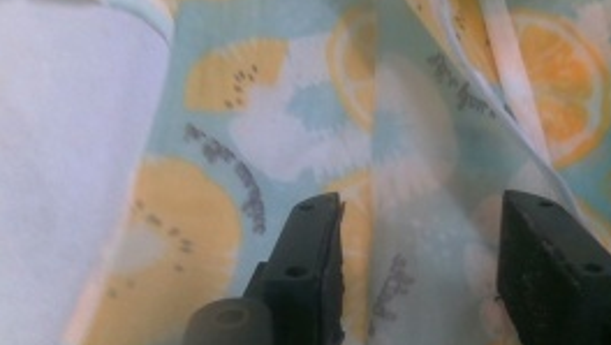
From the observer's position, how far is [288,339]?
7.4 centimetres

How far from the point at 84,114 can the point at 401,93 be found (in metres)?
0.086

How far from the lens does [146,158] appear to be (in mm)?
134

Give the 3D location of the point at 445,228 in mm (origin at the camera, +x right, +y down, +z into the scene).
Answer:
(27, 11, 94)

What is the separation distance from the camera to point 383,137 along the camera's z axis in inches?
4.39

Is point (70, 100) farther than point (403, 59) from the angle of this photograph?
Yes

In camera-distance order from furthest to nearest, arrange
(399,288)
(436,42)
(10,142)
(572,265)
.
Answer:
(10,142) → (436,42) → (399,288) → (572,265)

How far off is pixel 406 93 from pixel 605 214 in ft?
0.170

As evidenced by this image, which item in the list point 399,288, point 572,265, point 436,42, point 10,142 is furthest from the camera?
point 10,142

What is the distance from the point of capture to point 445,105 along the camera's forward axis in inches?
4.29

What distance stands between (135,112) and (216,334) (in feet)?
0.300

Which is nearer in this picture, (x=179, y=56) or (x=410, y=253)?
(x=410, y=253)

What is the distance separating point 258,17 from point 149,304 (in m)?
0.077

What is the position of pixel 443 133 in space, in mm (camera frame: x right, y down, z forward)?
(30, -8, 105)

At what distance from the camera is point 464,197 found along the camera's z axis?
0.316 feet

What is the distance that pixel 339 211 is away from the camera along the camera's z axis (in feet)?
0.312

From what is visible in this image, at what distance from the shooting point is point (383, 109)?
117 mm

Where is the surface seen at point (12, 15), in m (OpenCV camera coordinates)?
(-0.088, -0.048, 0.170)

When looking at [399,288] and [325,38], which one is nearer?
[399,288]

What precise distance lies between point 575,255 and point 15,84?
15.2 cm

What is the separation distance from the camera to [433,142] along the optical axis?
0.344 ft

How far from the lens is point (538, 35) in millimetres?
135
